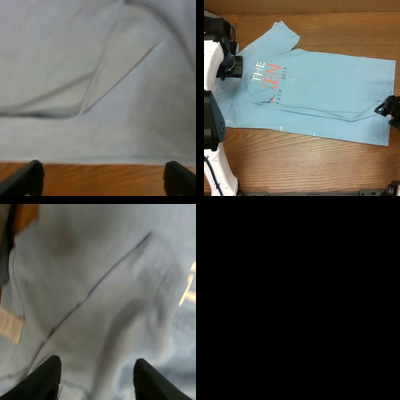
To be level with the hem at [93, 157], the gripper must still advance 12.8 centimetres.
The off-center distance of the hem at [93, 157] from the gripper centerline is 1.5 centimetres left.
